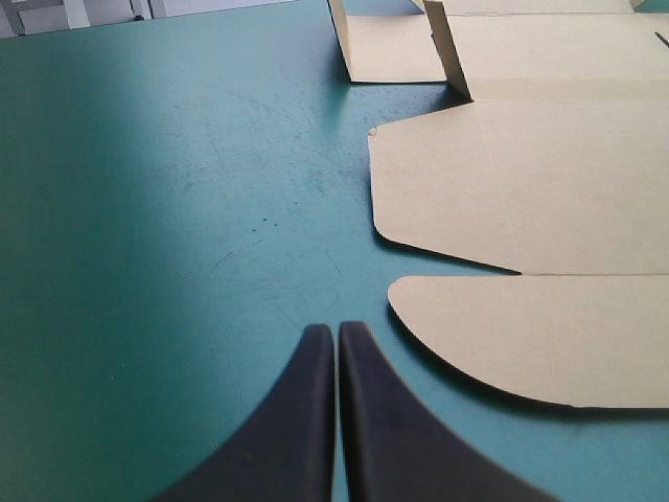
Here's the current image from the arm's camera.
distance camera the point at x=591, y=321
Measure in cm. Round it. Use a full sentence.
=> Measured from the camera, the point at x=591, y=321 is 33 cm away.
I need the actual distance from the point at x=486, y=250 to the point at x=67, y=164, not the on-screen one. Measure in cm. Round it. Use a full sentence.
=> The segment joining the point at x=486, y=250 and the point at x=67, y=164 has a length of 36 cm.
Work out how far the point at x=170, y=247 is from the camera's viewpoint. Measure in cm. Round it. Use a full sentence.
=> The z-distance from the camera to the point at x=170, y=247 is 38 cm.
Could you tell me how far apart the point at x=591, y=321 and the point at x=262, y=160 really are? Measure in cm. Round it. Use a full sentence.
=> The distance of the point at x=591, y=321 from the point at x=262, y=160 is about 29 cm.
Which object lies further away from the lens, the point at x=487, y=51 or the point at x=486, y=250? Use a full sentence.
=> Between the point at x=487, y=51 and the point at x=486, y=250, the greater distance from the camera belongs to the point at x=487, y=51.
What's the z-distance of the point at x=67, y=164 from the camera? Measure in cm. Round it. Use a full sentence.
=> The point at x=67, y=164 appears at a camera distance of 46 cm.
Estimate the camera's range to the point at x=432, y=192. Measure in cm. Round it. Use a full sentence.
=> The z-distance from the camera to the point at x=432, y=192 is 43 cm.
